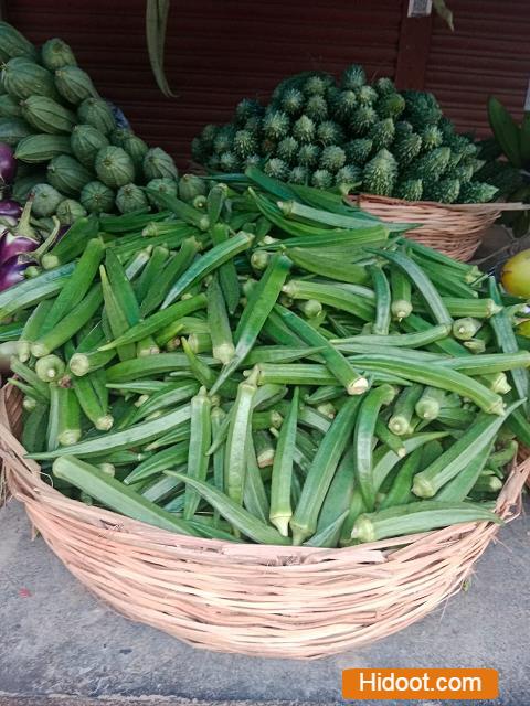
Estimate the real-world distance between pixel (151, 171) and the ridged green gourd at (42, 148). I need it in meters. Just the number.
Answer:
0.15
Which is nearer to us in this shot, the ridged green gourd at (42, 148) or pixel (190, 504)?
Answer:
pixel (190, 504)
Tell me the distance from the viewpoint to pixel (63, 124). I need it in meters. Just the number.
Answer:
1.31
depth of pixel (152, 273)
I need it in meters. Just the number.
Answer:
1.06
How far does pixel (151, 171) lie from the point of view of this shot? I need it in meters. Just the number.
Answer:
1.28
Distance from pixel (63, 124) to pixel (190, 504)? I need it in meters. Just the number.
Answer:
0.63
